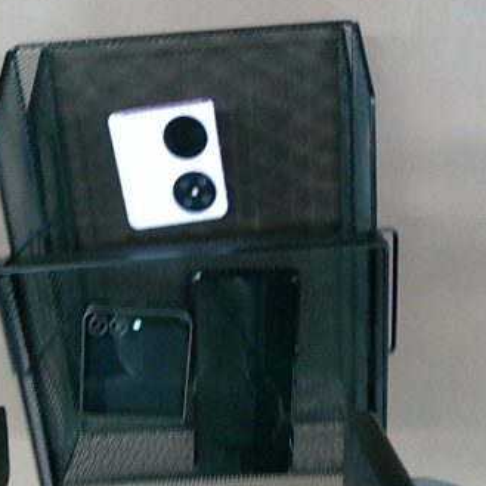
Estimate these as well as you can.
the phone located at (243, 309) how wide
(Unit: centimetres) 6.7
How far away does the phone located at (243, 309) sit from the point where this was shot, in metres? 0.377
